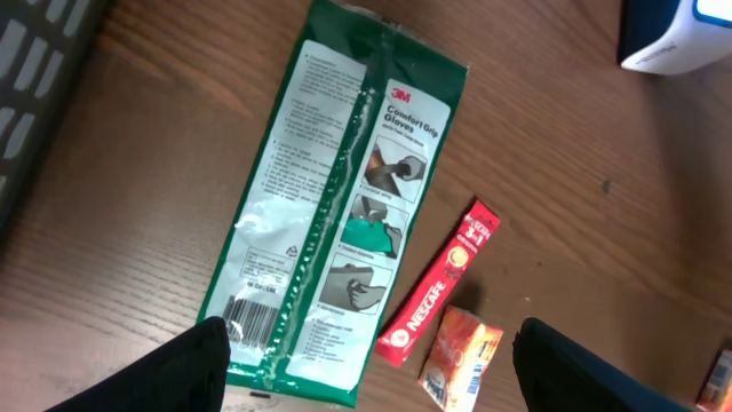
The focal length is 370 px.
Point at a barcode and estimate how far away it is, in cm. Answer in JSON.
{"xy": [249, 316], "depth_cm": 26.8}
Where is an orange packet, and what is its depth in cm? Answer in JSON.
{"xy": [466, 341], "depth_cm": 28.5}
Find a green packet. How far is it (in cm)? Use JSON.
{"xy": [370, 93], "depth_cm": 28.5}
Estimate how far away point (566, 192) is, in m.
0.362
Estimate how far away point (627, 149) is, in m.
0.381
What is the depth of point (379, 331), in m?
0.304
